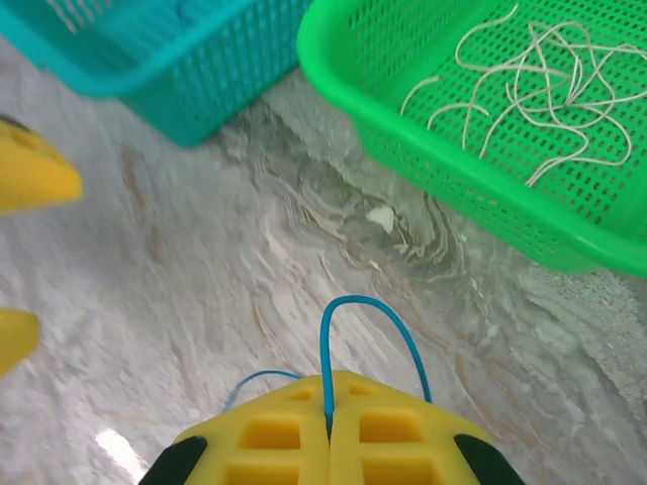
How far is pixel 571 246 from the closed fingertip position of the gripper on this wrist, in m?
0.13

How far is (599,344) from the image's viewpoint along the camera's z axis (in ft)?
0.77

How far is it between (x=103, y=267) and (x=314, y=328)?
16.4cm

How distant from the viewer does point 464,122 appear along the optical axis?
0.30 metres

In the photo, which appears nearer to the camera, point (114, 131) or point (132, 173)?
point (132, 173)

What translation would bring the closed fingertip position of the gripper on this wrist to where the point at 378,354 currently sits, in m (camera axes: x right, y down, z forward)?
(0.032, 0.034, 0.152)

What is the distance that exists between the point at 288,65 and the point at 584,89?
0.786 ft

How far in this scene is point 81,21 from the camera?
38.1 cm

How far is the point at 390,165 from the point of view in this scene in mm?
283

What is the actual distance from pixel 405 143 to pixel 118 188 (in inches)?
9.40

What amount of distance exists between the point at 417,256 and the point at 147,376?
0.19 m

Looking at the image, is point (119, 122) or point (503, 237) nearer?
point (503, 237)

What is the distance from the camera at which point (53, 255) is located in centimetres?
29.6

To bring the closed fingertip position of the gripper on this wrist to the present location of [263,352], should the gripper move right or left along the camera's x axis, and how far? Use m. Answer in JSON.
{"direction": "left", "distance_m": 0.040}

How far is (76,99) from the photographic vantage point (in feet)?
1.19

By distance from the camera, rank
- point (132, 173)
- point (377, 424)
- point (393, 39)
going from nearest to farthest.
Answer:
point (377, 424), point (393, 39), point (132, 173)

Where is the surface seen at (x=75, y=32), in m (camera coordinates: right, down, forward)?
(-0.241, -0.203, 0.377)

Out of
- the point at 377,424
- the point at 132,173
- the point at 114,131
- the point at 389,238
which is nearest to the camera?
the point at 377,424

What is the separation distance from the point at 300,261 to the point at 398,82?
0.17 m

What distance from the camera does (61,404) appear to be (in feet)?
0.82

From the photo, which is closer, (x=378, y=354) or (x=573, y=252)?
(x=573, y=252)

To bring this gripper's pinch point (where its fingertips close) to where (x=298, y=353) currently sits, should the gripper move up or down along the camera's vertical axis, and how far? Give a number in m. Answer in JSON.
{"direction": "down", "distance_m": 0.034}

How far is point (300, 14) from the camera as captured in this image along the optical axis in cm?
29.6

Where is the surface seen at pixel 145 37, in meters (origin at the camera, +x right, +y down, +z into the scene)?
(-0.177, -0.202, 0.386)

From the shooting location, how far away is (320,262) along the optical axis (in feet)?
0.90

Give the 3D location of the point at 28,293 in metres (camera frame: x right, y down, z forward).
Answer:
(-0.215, 0.037, 0.284)

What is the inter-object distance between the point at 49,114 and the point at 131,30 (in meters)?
0.12
